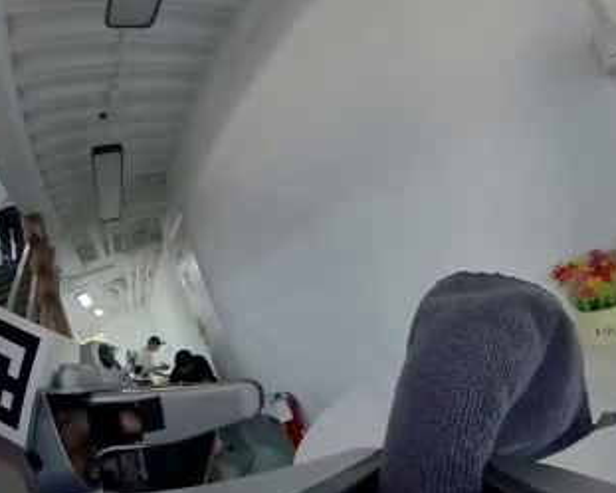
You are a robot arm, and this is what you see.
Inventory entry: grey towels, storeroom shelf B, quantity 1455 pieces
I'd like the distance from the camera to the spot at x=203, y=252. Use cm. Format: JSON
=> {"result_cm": 268.8}
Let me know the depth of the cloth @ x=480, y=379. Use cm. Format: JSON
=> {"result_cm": 7.4}
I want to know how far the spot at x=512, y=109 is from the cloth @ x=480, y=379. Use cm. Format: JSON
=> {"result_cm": 72.6}
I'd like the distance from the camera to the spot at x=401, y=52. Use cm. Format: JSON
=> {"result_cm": 78.7}
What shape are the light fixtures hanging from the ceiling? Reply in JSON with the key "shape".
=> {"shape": "rectangular"}
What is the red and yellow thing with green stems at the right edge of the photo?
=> A bunch of flowers
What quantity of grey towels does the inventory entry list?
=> 1455 pieces
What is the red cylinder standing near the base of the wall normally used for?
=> Putting out fires
